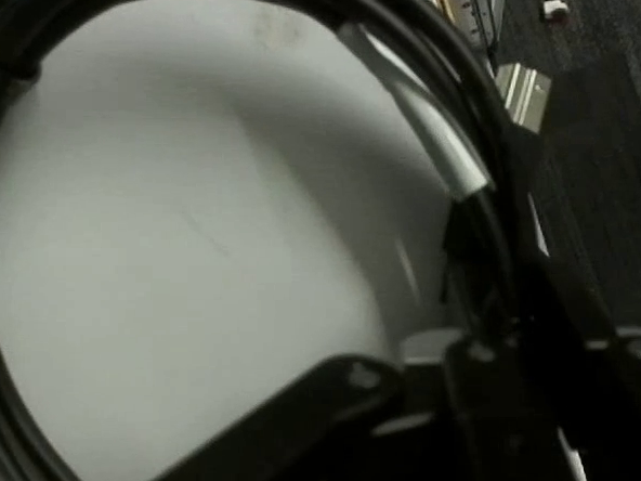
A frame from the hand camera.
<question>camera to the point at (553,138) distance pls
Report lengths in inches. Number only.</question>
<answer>75.5</answer>
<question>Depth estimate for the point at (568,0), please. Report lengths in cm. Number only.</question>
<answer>190.3</answer>
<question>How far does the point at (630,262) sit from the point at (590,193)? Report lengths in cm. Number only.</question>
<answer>19.5</answer>
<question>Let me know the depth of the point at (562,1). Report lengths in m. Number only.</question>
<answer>1.906</answer>
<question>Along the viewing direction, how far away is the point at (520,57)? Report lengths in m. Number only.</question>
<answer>1.937</answer>
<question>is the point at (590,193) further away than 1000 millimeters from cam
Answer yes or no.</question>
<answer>yes</answer>
